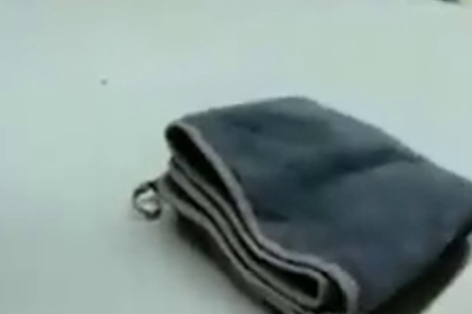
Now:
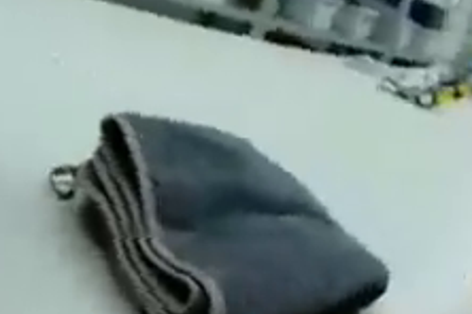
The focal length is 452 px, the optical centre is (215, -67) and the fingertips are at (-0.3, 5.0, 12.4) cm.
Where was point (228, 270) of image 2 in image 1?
[344, 248]
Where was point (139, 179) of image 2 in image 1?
[224, 181]
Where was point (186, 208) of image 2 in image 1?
[278, 196]
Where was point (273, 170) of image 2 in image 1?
[342, 123]
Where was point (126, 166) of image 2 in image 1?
[205, 170]
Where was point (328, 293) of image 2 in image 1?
[441, 234]
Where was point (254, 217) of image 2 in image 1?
[345, 180]
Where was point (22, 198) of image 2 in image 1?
[110, 226]
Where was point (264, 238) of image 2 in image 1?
[363, 200]
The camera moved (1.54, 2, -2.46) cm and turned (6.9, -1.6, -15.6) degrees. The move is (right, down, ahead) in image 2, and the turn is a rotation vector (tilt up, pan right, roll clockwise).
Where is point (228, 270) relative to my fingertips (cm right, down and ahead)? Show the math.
In image 1: (344, 248)
Lens distortion: too large to triangulate
Estimated depth ≈ 18.7 cm
Right of the camera ≈ 0.7 cm
Down from the camera ≈ 17.6 cm
Offset = (right, down, depth) − fingertips = (0.7, 17.6, 18.7) − (-0.3, 5.0, 12.4) = (1.0, 12.6, 6.3) cm
Between the fingers? no
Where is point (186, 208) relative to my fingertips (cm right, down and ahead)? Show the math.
In image 1: (278, 196)
Lens distortion: significant, but it mostly cancels in the depth
With the camera's turn undone = (278, 196) rotated by (-6.9, 1.6, 15.6) degrees = (209, 285)
Shift in y = 285 − 208 = 77 px
Pixels from centre = 285 − (-67) = 352 px
Depth = (focal length × move down − pixels from centre × move ahead) / shift = (452 × 2 − 352 × (-2.46)) / 77 = (904 − (-865.92)) / 77 = 1769.92 / 77 = 23.0 cm
Right of the camera ≈ -1.8 cm
Down from the camera ≈ 16.3 cm
Offset = (right, down, depth) − fingertips = (-1.8, 16.3, 23.0) − (-0.3, 5.0, 12.4) = (-1.5, 11.3, 10.6) cm
Between the fingers? no
